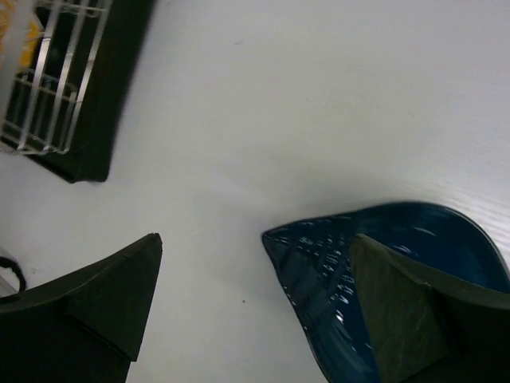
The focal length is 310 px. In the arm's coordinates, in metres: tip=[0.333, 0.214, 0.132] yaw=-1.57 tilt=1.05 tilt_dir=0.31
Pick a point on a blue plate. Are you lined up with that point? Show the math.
Blue plate: pixel (307, 250)
Spot straight below the gripper: (323, 236)
Offset right in the picture ≈ -0.013 m
Offset up in the picture ≈ -0.012 m
Picture right, in the arm's axes = (cos(yaw), sin(yaw)) = (cos(-1.57), sin(-1.57)) = (0.001, -1.000)
Picture up, in the arm's axes = (-sin(yaw), cos(yaw)) = (1.000, 0.001)
Move = offset right × picture right + offset up × picture up = -0.013 × (0.001, -1.000) + (-0.012) × (1.000, 0.001) = (-0.012, 0.013) m
New position = tip + move = (0.333, 0.214) + (-0.012, 0.013) = (0.321, 0.227) m
Length of the move = √((-0.012)² + 0.013²) = 0.018 m
Lined up (within 0.02 m)? 0.018 < 0.02, so yes
